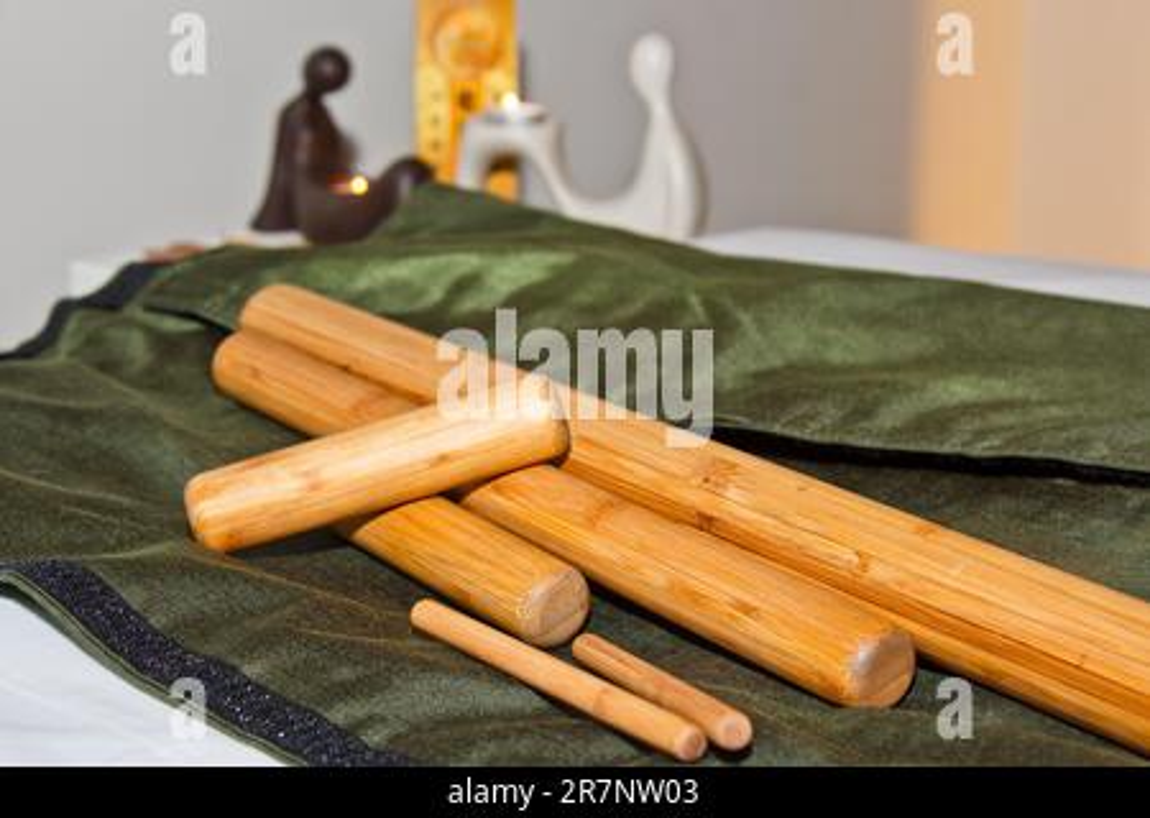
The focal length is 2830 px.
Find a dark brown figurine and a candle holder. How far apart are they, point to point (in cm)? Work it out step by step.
Dark brown figurine: at (328, 167), depth: about 214.1 cm
Candle holder: at (652, 177), depth: about 216.4 cm
Difference in the image plane: about 24.6 cm
Depth difference = 216.4 - 214.1 = 2.3 cm
Total distance = sqrt(difference in the image plane^2 + depth difference^2) = sqrt(24.6^2 + 2.3^2) = 24.7 cm
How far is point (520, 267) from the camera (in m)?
1.558
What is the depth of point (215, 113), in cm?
243.0
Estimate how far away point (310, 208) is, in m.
2.025
